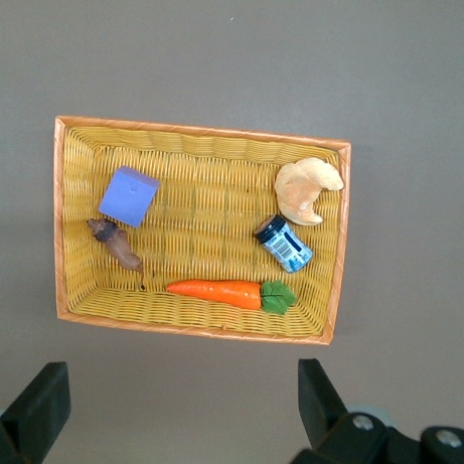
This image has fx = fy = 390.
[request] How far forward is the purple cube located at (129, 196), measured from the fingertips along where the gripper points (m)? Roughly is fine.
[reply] 0.36 meters.
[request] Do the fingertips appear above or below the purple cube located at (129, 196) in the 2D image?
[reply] Below.
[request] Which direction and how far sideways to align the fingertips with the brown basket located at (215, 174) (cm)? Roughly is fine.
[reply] 2 centimeters right.
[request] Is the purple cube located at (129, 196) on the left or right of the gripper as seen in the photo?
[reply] Left.
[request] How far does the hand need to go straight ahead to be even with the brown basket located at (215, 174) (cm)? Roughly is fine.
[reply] 42 centimeters.
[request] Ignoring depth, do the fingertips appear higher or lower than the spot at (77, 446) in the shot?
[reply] Higher.
